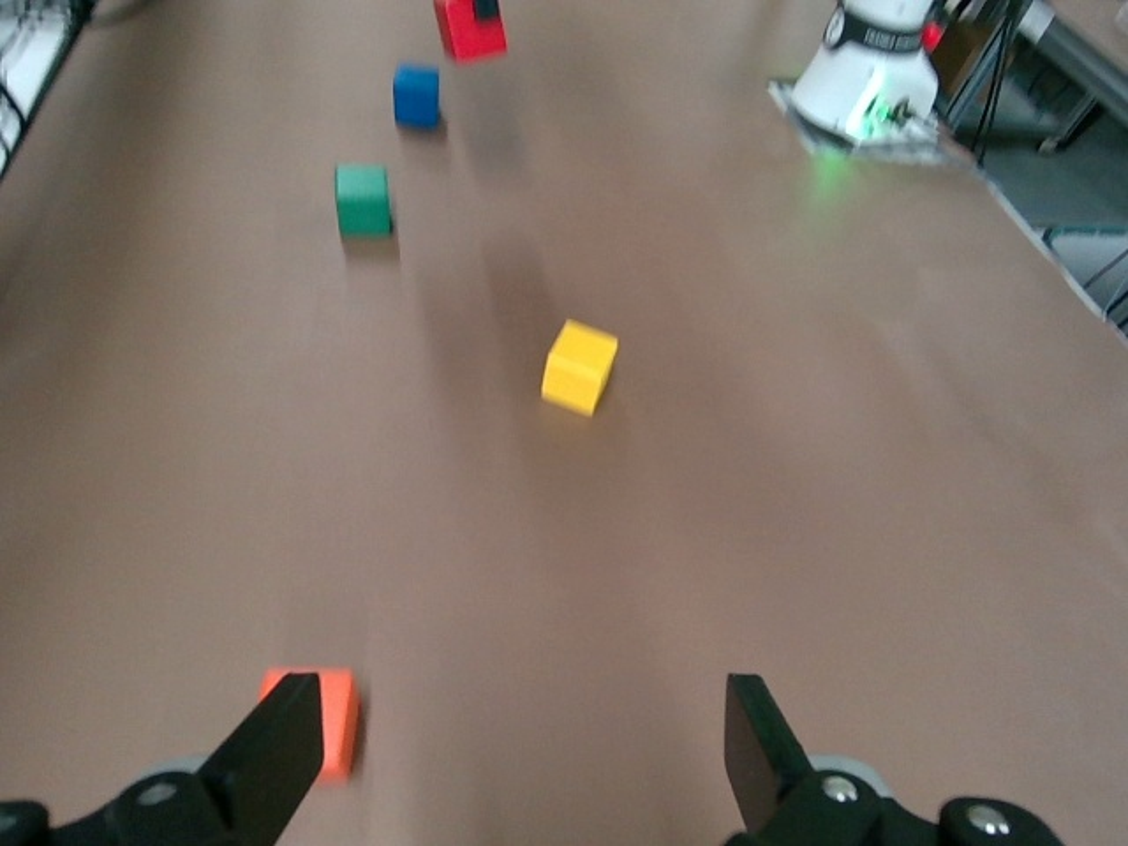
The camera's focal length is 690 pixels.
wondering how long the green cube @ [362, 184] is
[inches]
2.8
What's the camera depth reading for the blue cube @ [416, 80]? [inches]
31.5
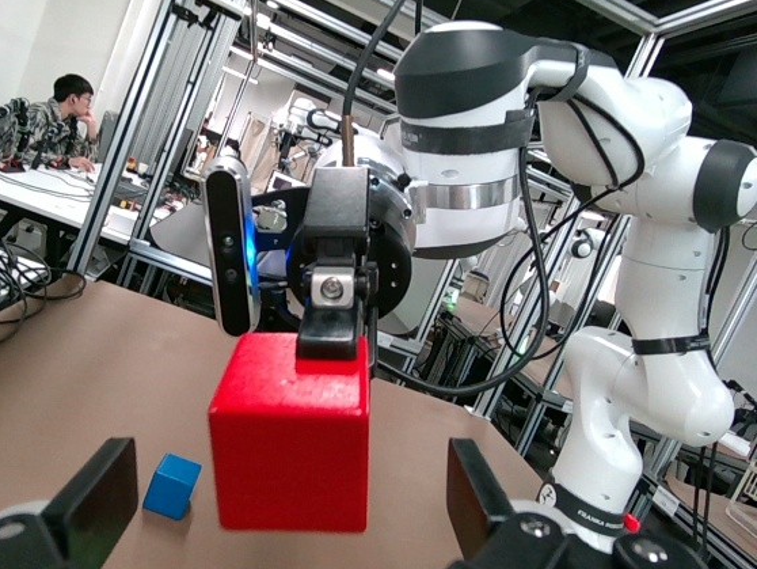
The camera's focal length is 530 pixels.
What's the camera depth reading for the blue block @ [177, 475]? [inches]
25.3
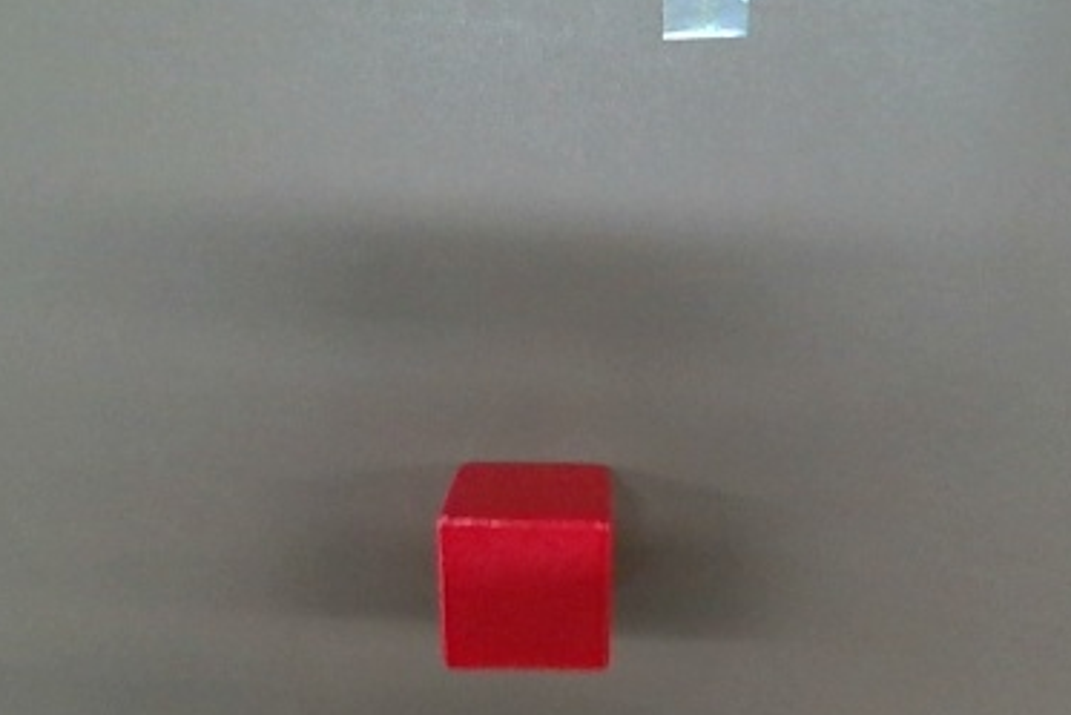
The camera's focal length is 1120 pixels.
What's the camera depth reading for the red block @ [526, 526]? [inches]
12.2
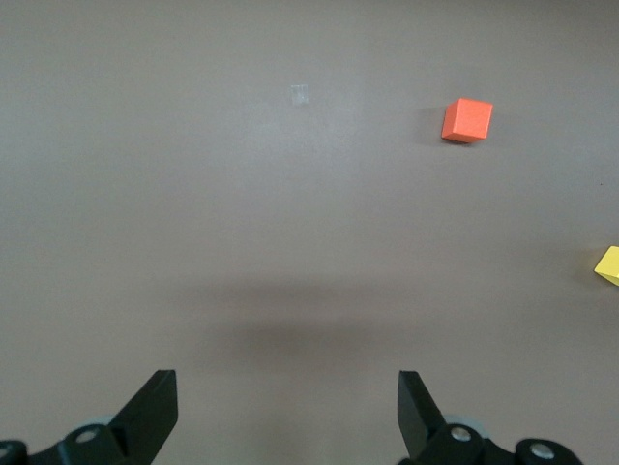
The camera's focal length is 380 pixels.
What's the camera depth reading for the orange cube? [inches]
20.6
